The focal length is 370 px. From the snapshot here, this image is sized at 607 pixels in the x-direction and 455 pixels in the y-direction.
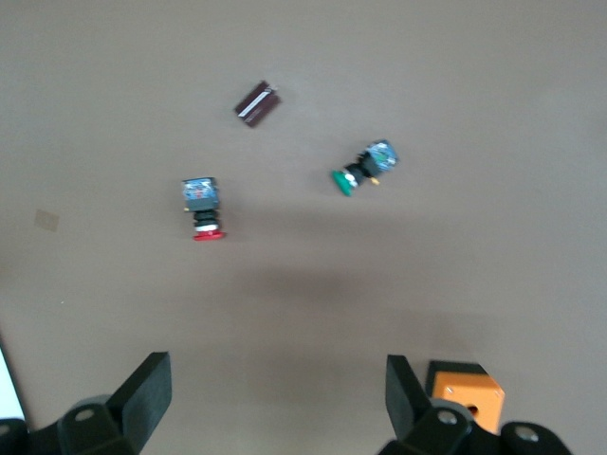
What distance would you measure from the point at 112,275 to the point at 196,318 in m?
0.129

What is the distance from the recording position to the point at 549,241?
19.47 inches

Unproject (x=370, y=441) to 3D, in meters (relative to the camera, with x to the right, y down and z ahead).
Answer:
(0.098, 0.324, 0.555)

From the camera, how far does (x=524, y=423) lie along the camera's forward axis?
0.330 ft

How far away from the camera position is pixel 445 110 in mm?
459

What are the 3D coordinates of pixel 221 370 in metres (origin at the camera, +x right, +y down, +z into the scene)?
(-0.122, 0.204, 0.529)

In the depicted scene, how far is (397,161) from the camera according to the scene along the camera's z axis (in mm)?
472

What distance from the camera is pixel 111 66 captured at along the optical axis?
17.60 inches

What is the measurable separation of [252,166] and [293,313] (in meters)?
0.209

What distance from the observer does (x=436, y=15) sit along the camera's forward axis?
0.438 meters

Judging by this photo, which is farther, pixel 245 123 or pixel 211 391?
pixel 211 391

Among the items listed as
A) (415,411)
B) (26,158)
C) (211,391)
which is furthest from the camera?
(211,391)

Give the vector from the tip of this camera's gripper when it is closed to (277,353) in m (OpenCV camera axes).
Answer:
(-0.030, 0.118, 0.361)

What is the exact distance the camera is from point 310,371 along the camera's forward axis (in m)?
0.531

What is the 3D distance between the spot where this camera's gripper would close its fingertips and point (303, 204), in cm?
33.2

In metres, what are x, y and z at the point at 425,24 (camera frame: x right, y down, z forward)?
(0.144, -0.248, 0.440)

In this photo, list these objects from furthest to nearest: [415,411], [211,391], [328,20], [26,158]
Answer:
[211,391], [26,158], [328,20], [415,411]

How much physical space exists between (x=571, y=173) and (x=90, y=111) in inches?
24.56

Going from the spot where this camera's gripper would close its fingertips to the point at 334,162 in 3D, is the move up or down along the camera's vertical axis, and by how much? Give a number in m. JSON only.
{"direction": "up", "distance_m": 0.145}

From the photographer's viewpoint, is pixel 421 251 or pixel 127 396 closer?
pixel 127 396

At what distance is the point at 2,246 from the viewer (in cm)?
49.1

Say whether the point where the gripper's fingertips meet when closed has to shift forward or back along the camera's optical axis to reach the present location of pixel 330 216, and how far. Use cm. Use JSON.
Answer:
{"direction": "forward", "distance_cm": 32.2}

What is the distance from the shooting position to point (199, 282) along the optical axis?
50.3 cm

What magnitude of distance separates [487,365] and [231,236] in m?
0.411

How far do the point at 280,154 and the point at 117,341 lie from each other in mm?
353

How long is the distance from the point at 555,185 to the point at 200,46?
0.487 m

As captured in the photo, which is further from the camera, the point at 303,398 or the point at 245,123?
the point at 303,398
